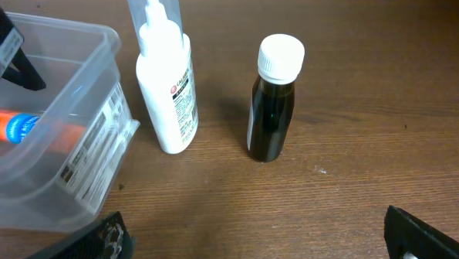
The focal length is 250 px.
**Turn the picture upside down. Is the white bottle at pixel (163, 68) now to the right or left of the dark bottle at pixel (281, 52)?**
right

**Would choosing the dark bottle at pixel (281, 52) be an error if the request was for whichever of the dark bottle at pixel (281, 52) and the white bottle at pixel (163, 68) is further left in the image?**
yes

